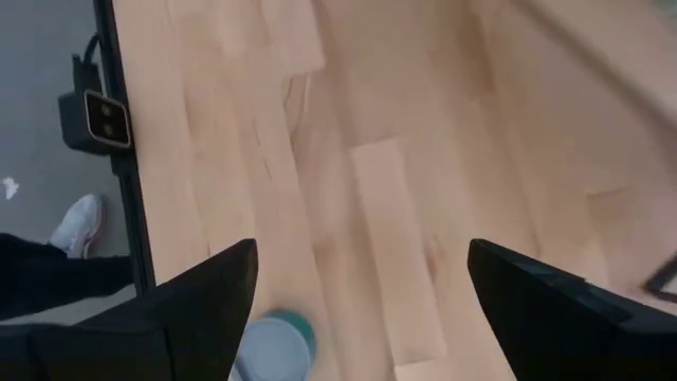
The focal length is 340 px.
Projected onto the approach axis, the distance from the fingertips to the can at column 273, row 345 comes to 4 inches.
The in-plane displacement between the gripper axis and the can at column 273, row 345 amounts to 2 inches left and 6 inches down.
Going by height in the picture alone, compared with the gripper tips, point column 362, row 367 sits lower.
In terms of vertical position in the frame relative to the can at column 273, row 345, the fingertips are further up.
